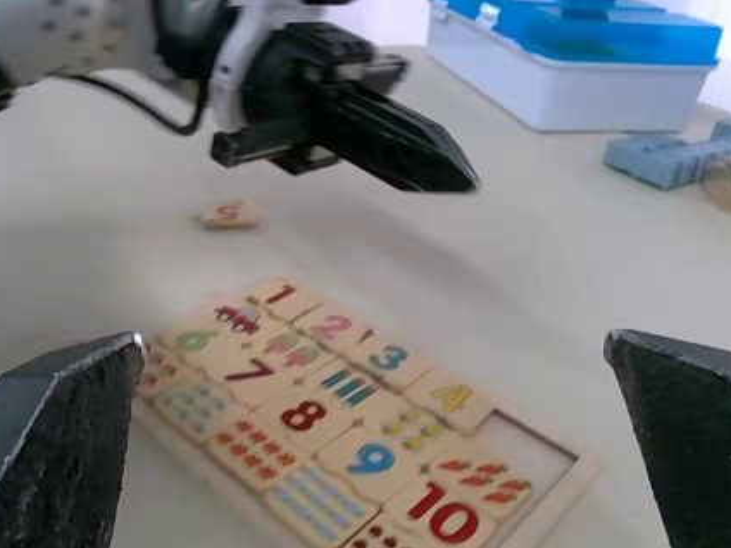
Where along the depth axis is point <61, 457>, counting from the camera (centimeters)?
Close to 6.8 centimeters.
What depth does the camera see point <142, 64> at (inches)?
13.1 inches.
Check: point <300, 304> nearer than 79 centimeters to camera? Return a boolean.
true
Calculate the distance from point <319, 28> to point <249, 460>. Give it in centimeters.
Approximately 19.0 centimeters.
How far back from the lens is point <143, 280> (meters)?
About 0.372 meters.
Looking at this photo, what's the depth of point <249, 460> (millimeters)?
Roughly 260 millimeters.
